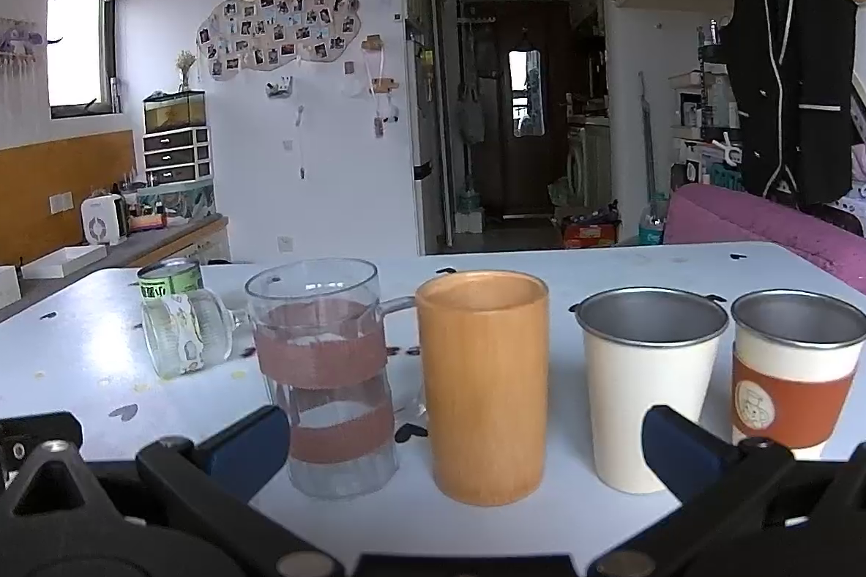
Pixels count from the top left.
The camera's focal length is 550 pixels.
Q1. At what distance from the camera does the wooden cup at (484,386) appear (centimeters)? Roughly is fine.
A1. ~27 centimeters

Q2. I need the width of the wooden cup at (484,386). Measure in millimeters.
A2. ~65 millimeters

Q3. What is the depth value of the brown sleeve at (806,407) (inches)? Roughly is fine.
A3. ~9 inches

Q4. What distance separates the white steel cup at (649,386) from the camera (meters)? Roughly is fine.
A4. ~0.26 meters

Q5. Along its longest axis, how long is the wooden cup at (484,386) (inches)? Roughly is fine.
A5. ~5 inches

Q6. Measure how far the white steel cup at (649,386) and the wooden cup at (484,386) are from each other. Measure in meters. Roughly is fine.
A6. ~0.08 meters

